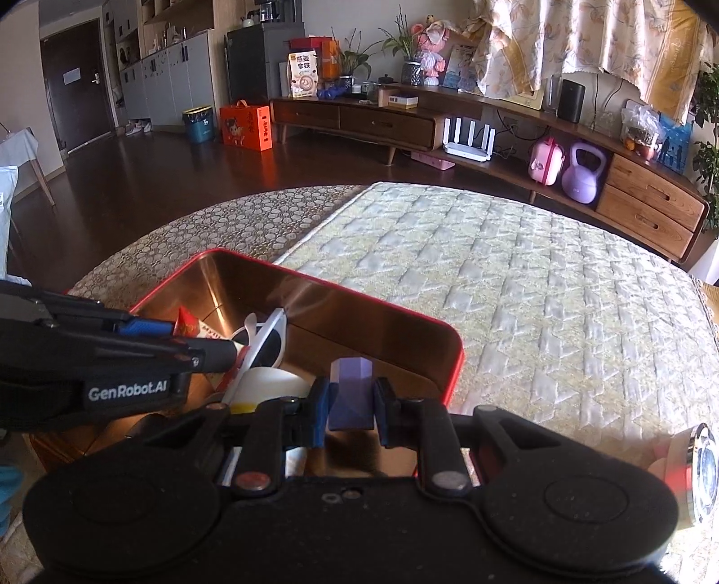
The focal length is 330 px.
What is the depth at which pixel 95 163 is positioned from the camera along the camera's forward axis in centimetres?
251.8

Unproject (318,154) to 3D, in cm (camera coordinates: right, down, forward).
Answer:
(-21.0, -93.6, 190.6)

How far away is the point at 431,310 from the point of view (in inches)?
10.42

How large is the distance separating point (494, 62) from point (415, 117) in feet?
1.708

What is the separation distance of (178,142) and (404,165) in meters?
2.128

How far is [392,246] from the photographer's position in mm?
330

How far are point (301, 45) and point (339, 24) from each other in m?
0.296

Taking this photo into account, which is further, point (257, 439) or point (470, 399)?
point (470, 399)

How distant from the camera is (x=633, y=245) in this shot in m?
0.356

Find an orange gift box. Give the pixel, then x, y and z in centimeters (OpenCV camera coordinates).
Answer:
(246, 126), at (-72.4, -122.5, 195.5)

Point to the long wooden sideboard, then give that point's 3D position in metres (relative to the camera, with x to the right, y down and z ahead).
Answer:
(386, 118), at (0.175, -0.979, 1.538)

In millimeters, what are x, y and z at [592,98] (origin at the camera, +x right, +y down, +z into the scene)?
(1176, -1026, 1085)

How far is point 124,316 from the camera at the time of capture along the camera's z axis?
5.95 inches

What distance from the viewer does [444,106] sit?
1.446m

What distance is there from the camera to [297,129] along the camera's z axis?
2.112m

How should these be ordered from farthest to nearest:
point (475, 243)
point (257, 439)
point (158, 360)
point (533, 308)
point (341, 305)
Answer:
1. point (475, 243)
2. point (533, 308)
3. point (341, 305)
4. point (158, 360)
5. point (257, 439)

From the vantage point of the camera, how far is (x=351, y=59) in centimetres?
171.0

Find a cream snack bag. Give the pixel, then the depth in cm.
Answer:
(305, 74), 175.5 cm

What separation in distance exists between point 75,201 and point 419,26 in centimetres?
264.3

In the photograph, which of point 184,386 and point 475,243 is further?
point 475,243
